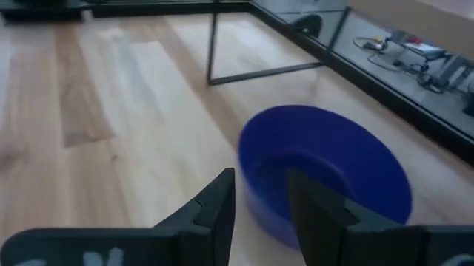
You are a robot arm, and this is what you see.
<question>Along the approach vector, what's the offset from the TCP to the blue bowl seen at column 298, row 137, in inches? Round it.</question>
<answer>4</answer>
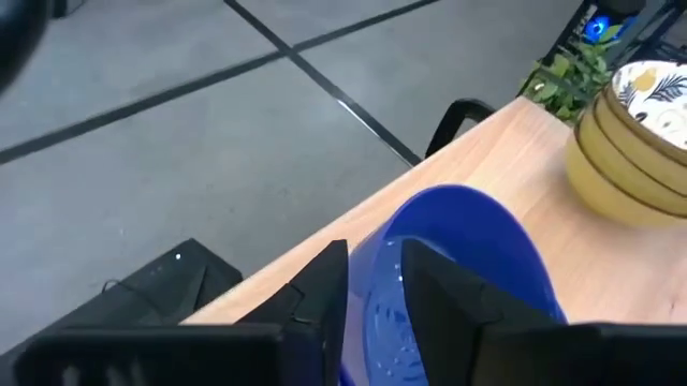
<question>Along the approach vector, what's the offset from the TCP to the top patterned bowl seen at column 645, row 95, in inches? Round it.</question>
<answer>7</answer>
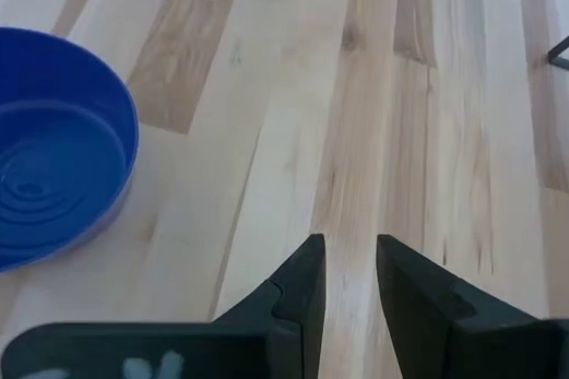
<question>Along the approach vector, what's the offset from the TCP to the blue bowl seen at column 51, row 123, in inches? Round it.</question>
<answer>4</answer>
